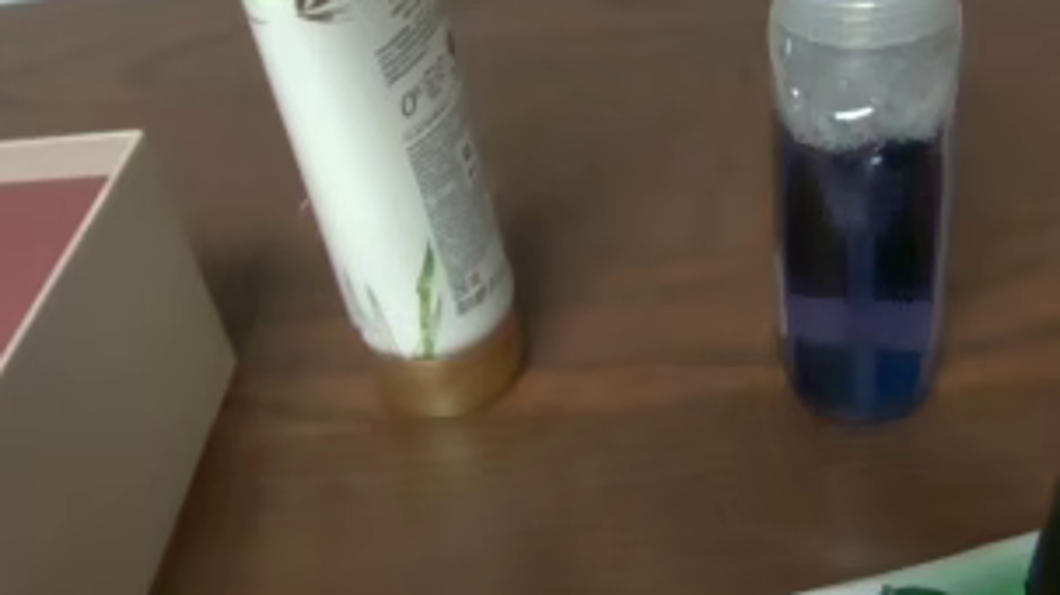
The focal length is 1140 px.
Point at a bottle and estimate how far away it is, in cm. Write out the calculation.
Pixel: (869, 29)
Endpoints: (773, 78), (955, 71)
Size in pixels = √((955 - 773)² + (78 - 71)²) = 182 px
Physical size ≈ 4.0 cm
Depth = focal length × physical size / size in pixels = 1140 × 4.0 / 182 = 25.1 cm
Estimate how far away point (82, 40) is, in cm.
60.0
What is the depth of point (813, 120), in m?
0.263
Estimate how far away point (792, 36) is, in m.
0.268
